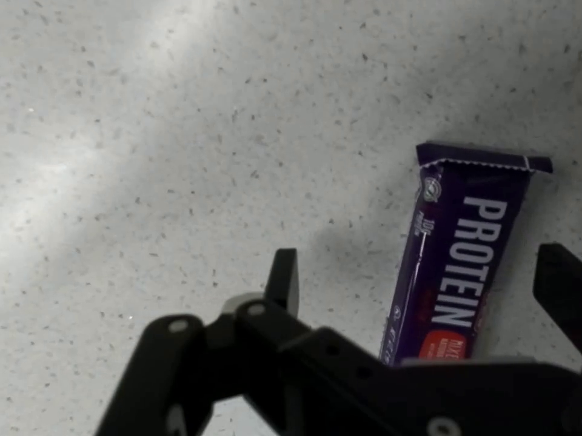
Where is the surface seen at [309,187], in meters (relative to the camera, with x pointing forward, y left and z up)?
(0.187, -0.008, 0.013)

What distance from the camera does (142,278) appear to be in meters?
0.214

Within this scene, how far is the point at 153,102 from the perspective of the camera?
184 mm

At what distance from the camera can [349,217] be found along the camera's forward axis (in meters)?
0.189

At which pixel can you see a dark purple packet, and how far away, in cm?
(456, 261), 17.1 cm

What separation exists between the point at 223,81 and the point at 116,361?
15.2cm

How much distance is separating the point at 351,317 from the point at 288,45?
4.81 inches

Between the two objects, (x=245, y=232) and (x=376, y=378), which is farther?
(x=245, y=232)

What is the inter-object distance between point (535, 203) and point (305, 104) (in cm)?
10.3

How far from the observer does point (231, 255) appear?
20.3 cm

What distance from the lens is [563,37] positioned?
0.500 ft

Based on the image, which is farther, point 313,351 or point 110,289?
point 110,289

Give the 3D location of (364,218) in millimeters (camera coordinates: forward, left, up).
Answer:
(188, -32, 0)

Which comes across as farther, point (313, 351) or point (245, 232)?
point (245, 232)

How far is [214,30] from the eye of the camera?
0.559 ft

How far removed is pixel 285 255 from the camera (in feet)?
0.501

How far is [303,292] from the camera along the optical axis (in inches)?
8.08
